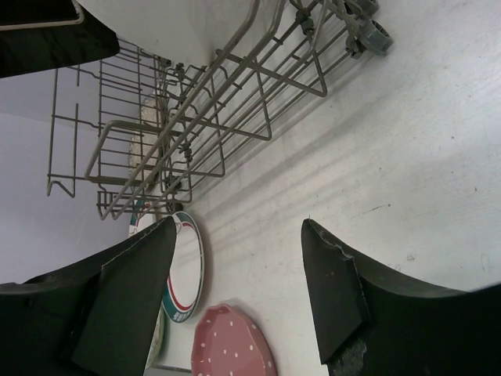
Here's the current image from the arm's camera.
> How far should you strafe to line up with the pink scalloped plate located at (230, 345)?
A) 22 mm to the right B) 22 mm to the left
B) 22 mm to the left
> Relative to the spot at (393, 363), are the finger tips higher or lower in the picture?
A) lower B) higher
B) higher
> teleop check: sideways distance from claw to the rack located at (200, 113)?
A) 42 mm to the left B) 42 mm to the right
A) 42 mm to the left
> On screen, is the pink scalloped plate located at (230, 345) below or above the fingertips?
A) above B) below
B) below
